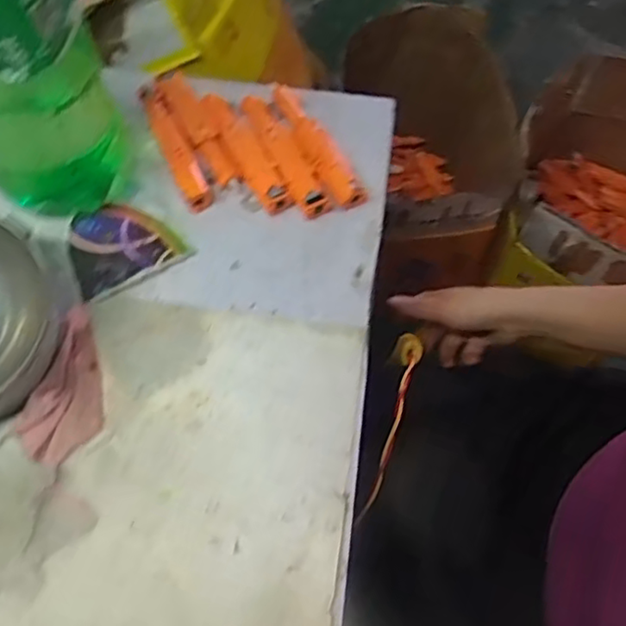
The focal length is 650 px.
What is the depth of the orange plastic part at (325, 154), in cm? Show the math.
Endpoints: (282, 85), (352, 206)
Physical size ≈ 11.1 cm
Size in pixels = √((352 - 282)² + (206 - 85)²) = 140 px
Depth = focal length · physical size / size in pixels = 650 · 11.1 / 140 = 51.5 cm
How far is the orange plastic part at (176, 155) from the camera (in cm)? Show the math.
Endpoints: (147, 88), (205, 209)
Physical size ≈ 10.5 cm
Size in pixels = √((205 - 147)² + (209 - 88)²) = 134 px
Depth = focal length · physical size / size in pixels = 650 · 10.5 / 134 = 50.9 cm
